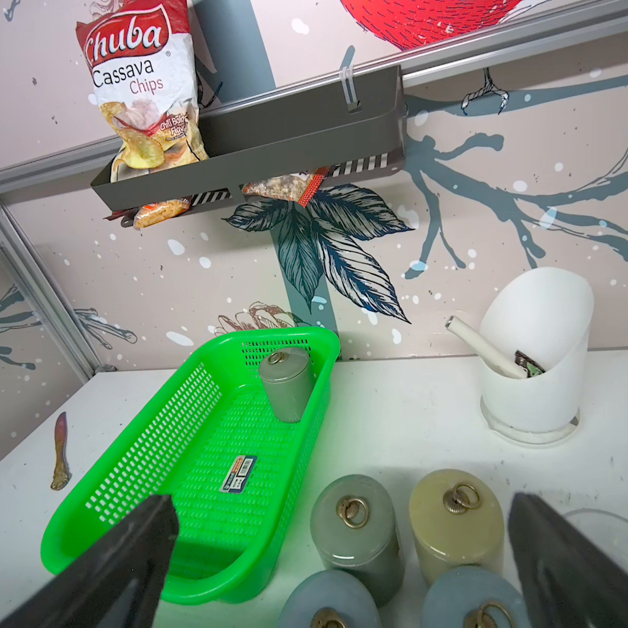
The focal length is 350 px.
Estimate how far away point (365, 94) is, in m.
0.433
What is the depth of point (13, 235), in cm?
71.0
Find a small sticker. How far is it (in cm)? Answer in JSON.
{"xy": [234, 485], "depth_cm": 48.1}
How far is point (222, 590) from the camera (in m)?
0.288
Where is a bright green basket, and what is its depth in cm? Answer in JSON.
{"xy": [206, 422], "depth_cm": 58.5}
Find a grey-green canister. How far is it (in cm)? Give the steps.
Position in the image: (352, 524)
Edges: (317, 550), (397, 534)
Apparent size = sqrt((397 - 317)^2 + (550 - 534)^2) = 82 px
Real size: about 7.1 cm
Distance = focal length * real size / apparent size = 350 * 7.1 / 82 = 30.3 cm
